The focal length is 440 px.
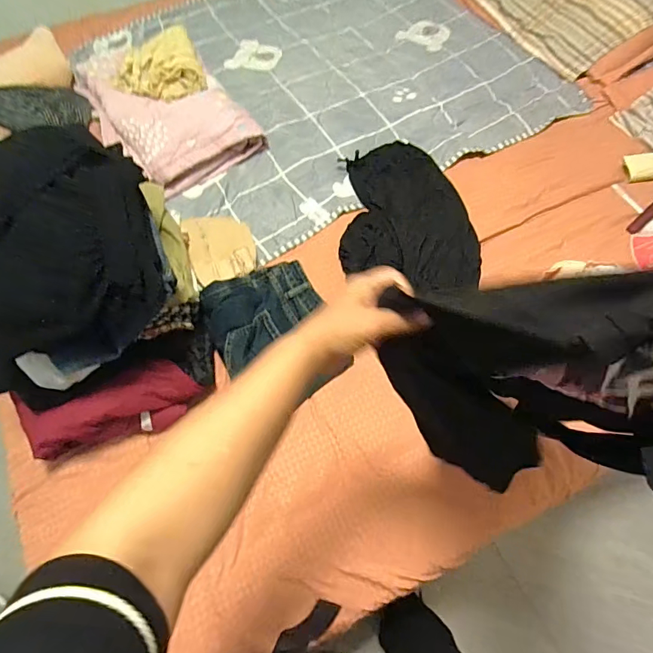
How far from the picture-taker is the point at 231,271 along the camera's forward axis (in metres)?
0.913

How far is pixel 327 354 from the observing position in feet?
1.221

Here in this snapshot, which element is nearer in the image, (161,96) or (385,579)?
(385,579)

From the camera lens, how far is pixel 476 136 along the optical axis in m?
1.164

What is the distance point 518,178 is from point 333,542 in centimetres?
97.8

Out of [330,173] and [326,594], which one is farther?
[330,173]

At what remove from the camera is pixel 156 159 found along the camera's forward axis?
3.390 ft

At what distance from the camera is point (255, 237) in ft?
3.328

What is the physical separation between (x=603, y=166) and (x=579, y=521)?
0.974 m

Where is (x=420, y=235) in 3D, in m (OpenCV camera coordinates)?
(0.223, -0.217, 1.046)

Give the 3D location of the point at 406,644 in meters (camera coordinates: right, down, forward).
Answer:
(0.195, 0.778, 1.074)

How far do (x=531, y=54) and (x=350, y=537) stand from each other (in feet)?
4.827

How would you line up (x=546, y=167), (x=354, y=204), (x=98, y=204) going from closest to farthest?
(x=98, y=204), (x=354, y=204), (x=546, y=167)

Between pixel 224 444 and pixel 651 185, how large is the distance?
1.296 meters

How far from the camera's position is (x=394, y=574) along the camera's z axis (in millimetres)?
739

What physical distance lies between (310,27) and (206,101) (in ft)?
1.963

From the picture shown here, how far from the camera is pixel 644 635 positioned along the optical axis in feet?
3.636

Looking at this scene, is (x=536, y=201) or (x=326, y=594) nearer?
(x=326, y=594)

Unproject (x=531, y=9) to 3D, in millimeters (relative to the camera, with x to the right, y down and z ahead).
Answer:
(659, -1021, 1412)

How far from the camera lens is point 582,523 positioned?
122.9cm

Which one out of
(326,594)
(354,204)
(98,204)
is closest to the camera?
(98,204)

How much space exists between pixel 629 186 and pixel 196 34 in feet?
4.397

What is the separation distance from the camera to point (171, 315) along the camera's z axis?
819mm
